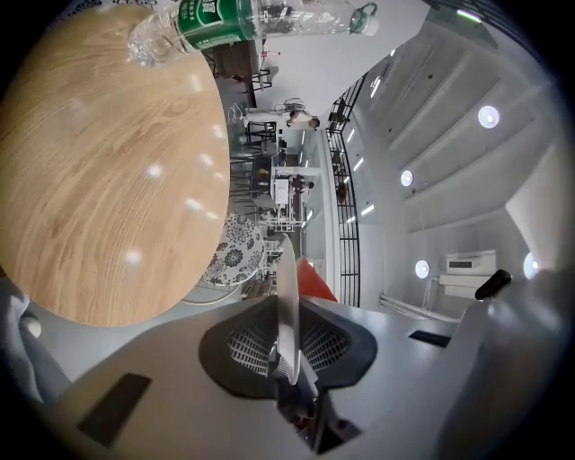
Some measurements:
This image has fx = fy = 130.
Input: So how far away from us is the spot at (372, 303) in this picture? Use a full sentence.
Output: The z-distance from the camera to the spot at (372, 303) is 4.13 metres.
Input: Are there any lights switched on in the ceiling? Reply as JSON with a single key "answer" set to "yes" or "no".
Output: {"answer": "yes"}
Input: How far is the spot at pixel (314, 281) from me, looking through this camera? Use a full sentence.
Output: The camera is separated from the spot at pixel (314, 281) by 0.13 metres.
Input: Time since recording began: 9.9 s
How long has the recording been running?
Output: 9.9 s
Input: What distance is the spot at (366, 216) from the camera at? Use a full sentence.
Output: Measured from the camera, the spot at (366, 216) is 4.52 metres away.
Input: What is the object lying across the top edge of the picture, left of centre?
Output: It is a clear plastic bottle with a green label and a green cap.
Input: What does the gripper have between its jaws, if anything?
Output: It appears to be holding a thin, pale, flat object seen edge-on.
